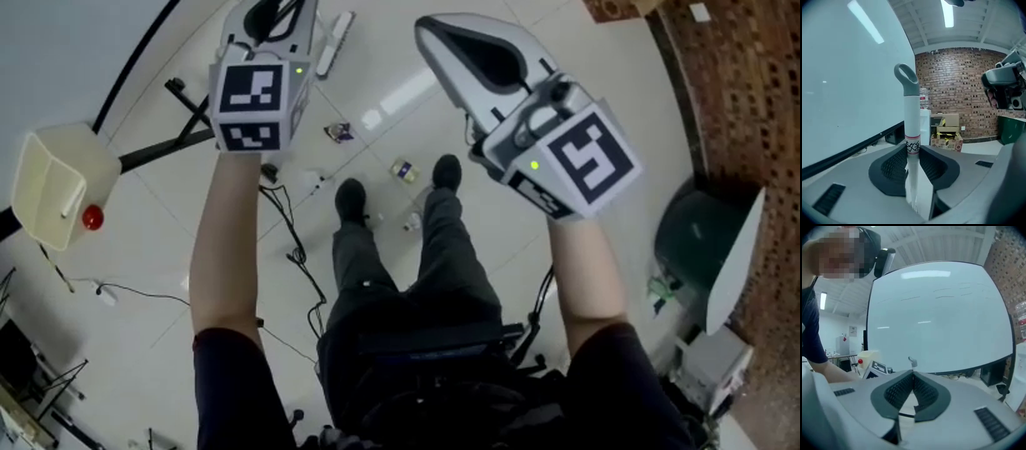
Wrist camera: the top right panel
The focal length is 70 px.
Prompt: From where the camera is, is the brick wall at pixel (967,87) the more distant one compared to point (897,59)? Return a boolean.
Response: true

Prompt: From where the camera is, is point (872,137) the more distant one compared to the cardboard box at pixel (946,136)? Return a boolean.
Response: false

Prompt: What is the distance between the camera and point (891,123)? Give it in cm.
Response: I'd say 28 cm.

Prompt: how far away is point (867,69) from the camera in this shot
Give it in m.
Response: I'd say 0.15 m.

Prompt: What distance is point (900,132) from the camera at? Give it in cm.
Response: I'd say 167 cm.

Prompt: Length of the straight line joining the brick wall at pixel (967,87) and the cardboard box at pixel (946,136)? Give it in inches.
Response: About 46 in apart.

